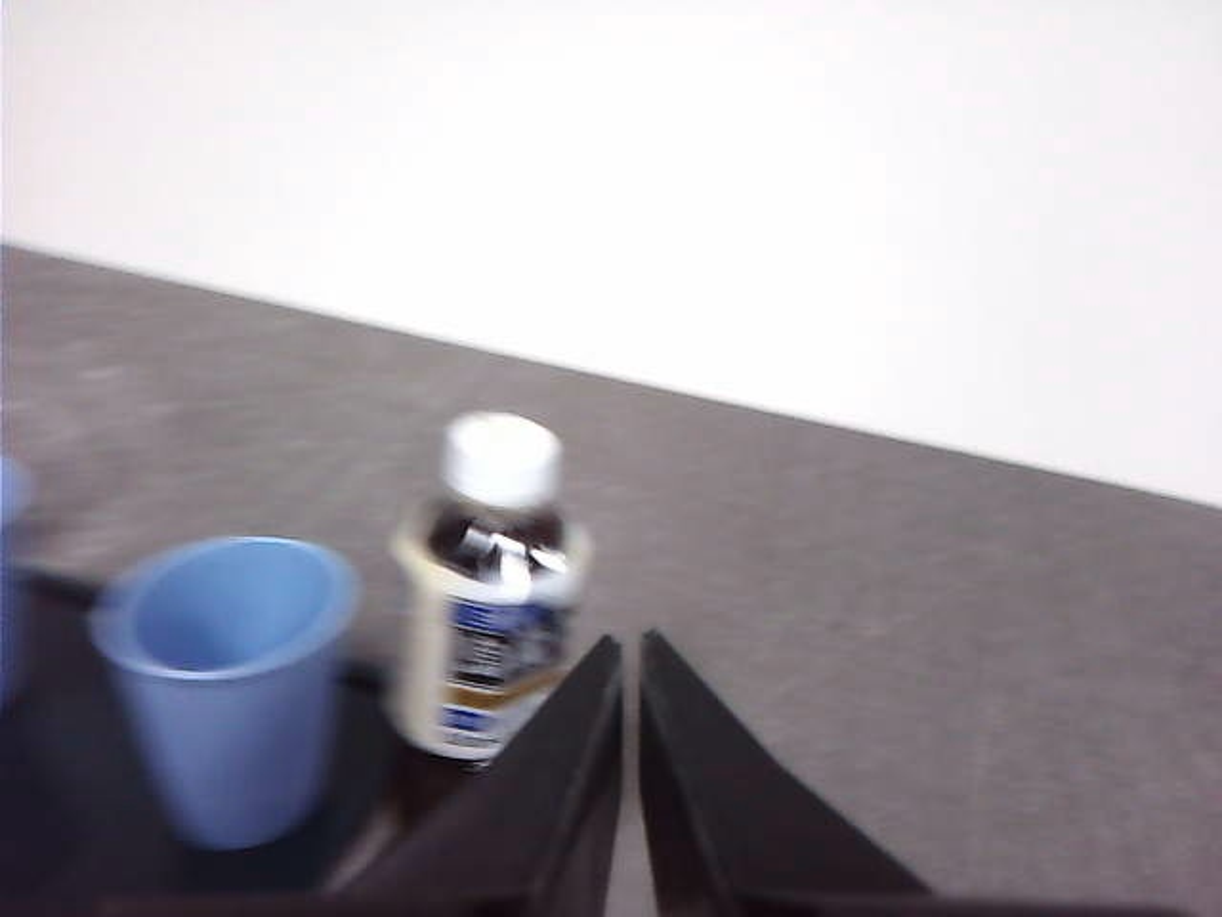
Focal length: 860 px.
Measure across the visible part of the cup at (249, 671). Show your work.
Actual size ≈ 12.1 cm
Edge pixels: (196, 543), (308, 811)
Size in the image = sqrt((308 - 196)^2 + (811 - 543)^2) = 290 px
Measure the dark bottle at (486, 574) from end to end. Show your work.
Actual size ≈ 11.8 cm
Edge pixels: (450, 757), (518, 416)
Size in the image = sqrt((518 - 450)^2 + (757 - 416)^2) = 348 px
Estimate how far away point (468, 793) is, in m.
0.08
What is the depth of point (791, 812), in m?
0.08
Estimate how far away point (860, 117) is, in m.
0.66
